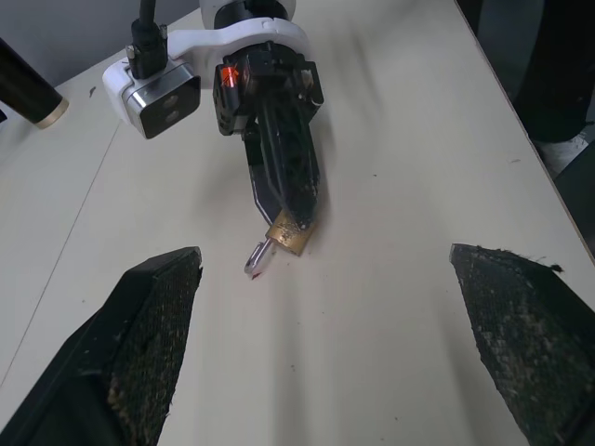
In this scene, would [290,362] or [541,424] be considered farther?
[290,362]

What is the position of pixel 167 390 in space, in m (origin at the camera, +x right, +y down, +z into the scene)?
(-0.027, 0.035, 0.077)

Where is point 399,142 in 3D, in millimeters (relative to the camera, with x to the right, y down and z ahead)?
(62, -50, 220)

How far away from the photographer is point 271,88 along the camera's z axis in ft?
0.62

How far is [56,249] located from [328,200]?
0.27 metres

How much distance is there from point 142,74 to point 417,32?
7.92 inches

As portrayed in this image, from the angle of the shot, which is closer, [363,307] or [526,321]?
[526,321]

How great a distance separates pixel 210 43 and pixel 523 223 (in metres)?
0.18

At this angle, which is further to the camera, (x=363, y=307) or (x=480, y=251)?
(x=363, y=307)

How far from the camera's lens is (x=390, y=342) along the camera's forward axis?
6.55 inches

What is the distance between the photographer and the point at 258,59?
7.20 inches

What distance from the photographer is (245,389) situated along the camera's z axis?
18.5cm

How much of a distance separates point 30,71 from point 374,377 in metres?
0.61

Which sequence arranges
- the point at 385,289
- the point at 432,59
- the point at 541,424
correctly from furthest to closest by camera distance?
1. the point at 432,59
2. the point at 385,289
3. the point at 541,424

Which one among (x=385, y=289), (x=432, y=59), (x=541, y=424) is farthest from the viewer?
(x=432, y=59)

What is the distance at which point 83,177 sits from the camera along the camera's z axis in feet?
1.28

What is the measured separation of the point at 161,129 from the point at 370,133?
12.6cm

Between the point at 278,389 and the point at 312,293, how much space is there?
51 millimetres

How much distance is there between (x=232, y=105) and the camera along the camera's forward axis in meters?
0.19

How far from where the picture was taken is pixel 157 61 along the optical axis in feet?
0.57

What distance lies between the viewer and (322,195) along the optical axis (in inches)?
8.87

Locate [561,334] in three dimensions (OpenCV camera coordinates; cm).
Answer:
(4.5, 1.9, 6.2)

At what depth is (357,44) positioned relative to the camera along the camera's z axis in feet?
0.96
